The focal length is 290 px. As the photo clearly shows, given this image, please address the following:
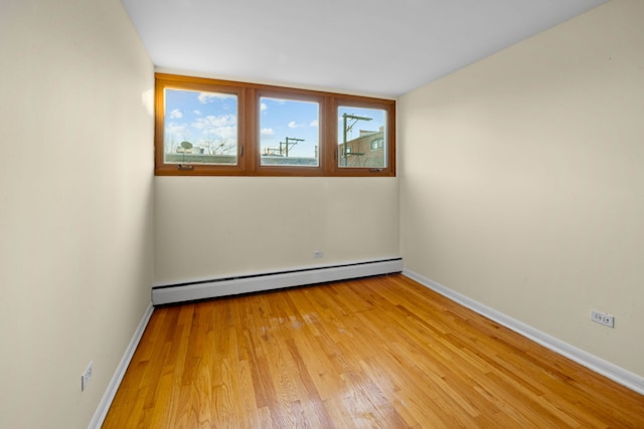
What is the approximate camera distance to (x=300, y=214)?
148 inches

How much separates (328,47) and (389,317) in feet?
8.71

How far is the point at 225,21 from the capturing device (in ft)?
7.25

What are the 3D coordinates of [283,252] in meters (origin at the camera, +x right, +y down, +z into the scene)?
(-0.49, 0.49, 3.68)

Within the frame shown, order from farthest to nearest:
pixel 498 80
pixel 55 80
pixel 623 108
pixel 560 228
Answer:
1. pixel 498 80
2. pixel 560 228
3. pixel 623 108
4. pixel 55 80

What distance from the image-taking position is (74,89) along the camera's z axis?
136 cm

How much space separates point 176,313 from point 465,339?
279 cm

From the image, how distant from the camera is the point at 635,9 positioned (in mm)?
1861

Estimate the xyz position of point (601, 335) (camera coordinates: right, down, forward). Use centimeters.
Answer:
(202, 87, 209)

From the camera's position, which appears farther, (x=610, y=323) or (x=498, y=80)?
(x=498, y=80)

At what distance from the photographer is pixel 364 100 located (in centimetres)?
403

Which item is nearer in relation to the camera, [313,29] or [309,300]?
[313,29]

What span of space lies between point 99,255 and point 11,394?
2.79 feet

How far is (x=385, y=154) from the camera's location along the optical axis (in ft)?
14.1

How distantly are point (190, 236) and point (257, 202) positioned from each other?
84 centimetres

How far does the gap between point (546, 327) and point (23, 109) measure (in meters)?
3.50

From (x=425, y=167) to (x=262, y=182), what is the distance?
83.4 inches

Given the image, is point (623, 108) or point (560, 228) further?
point (560, 228)

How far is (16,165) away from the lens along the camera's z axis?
97 centimetres

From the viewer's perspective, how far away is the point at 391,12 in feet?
6.97

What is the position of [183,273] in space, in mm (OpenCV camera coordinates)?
(-1566, 672, 3271)

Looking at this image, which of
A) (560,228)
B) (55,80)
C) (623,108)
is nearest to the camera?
(55,80)

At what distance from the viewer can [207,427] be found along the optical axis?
1.59 meters
